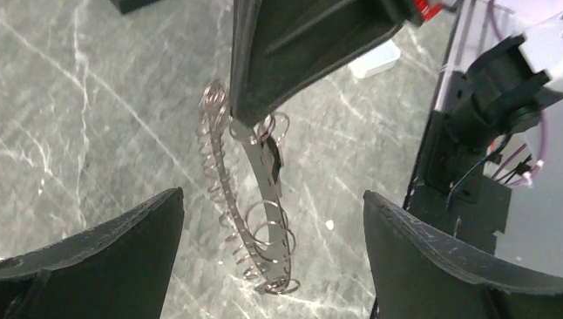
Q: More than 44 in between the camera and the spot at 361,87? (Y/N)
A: N
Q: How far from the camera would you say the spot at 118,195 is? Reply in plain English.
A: 15.6 in or so.
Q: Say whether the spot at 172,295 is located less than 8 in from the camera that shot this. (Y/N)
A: N
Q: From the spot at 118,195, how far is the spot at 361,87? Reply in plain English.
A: That's roughly 13.1 in.
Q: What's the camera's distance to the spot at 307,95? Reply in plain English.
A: Depth: 19.3 in.
